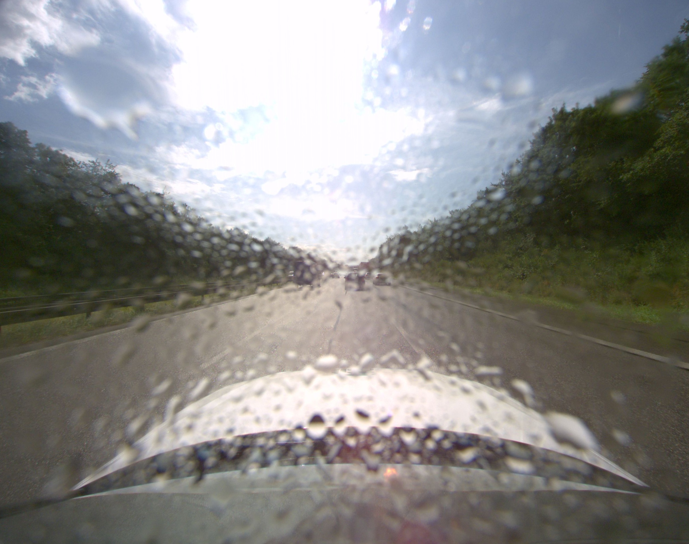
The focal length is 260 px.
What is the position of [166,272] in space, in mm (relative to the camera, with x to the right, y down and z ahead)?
(-34470, 437, 48553)

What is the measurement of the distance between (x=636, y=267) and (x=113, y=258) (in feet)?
174

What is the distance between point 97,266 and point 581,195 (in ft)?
175

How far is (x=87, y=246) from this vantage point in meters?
38.2

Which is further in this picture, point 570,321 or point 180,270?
point 180,270

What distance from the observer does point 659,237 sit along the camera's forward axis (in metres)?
13.5

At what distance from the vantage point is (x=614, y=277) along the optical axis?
461 inches

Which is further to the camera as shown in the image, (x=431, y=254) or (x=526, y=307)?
(x=431, y=254)

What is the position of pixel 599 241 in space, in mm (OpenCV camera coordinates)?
(15939, -1810, 16414)

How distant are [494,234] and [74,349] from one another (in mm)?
33861

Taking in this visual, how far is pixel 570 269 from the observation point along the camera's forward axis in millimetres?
15563

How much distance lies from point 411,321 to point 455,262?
31.6m

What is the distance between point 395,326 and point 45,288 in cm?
3839

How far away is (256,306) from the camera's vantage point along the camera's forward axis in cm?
1187

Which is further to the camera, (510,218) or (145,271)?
(145,271)

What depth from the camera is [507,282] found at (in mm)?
19261

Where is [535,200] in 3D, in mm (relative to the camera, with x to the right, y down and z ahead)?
(14078, -5194, 19487)

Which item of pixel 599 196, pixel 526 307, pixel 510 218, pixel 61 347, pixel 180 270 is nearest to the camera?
pixel 61 347

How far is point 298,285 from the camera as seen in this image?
2357 centimetres

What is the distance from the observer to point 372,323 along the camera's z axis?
7.64 m

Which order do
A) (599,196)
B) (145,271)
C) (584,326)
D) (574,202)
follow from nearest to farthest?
(584,326) < (599,196) < (574,202) < (145,271)

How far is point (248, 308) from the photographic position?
36.0 ft

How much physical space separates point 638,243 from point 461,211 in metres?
24.7
